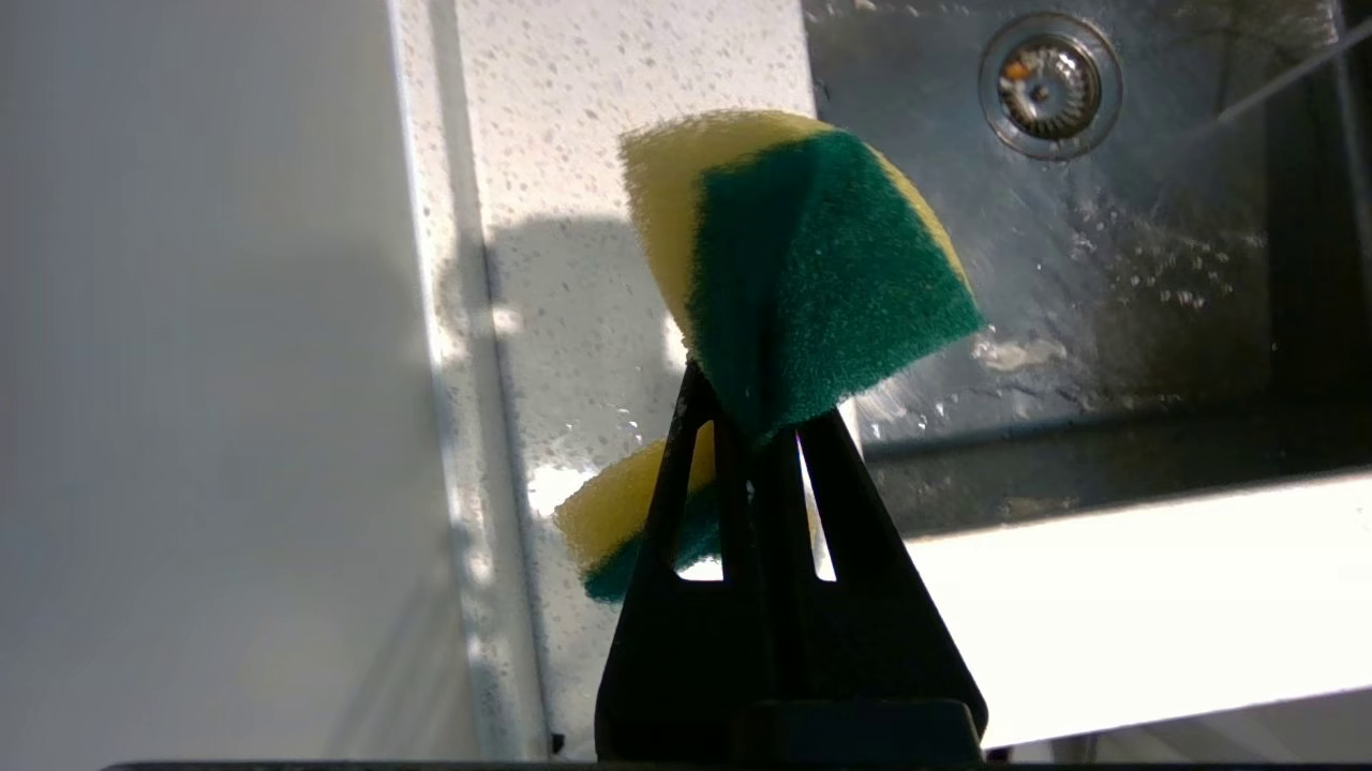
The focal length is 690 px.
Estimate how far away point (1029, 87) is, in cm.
56.2
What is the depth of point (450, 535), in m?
0.236
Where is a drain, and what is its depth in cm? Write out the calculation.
Location: (1050, 67)
Edges: (981, 86), (1121, 86)
Span in the image = 1121 - 981 = 140 px
True span ≈ 12.0 cm
Depth = focal length · true span / span in the image = 690 · 12.0 / 140 = 59.1 cm
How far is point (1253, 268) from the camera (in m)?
0.562
